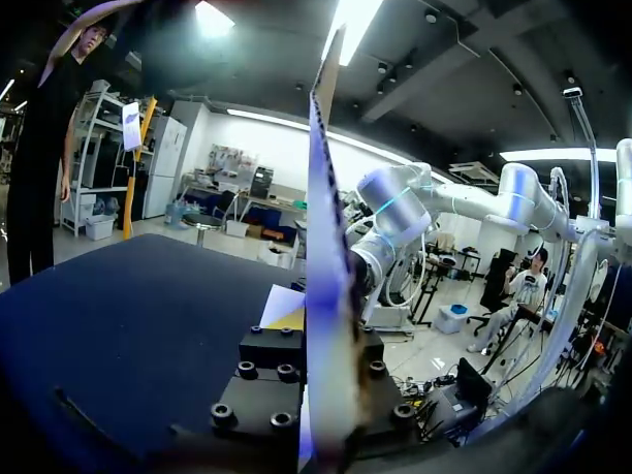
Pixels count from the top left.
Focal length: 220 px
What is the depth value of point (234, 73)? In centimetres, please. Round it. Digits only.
332
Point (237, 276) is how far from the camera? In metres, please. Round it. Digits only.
0.54
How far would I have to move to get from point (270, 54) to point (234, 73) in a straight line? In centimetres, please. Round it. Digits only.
119
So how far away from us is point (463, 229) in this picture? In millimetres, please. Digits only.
5200
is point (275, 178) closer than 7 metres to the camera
Yes.
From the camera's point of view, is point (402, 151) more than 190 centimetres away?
Yes.
